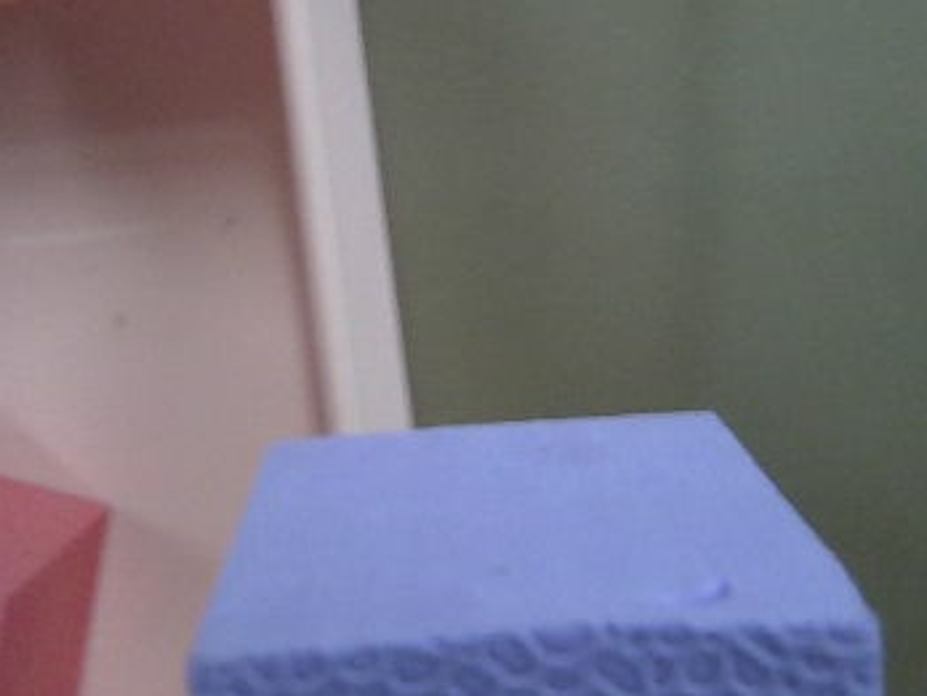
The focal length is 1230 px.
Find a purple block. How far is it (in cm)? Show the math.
Location: (574, 638)
Endpoints: (201, 633), (877, 633)
Size in pixels = 877 − 201 = 676 px
True size ≈ 5.4 cm
Depth = focal length × true size ÷ size in pixels = 1230 × 5.4 ÷ 676 = 9.8 cm
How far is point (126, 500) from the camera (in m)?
0.326
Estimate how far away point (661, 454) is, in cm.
12.9
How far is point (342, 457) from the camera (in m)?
0.133
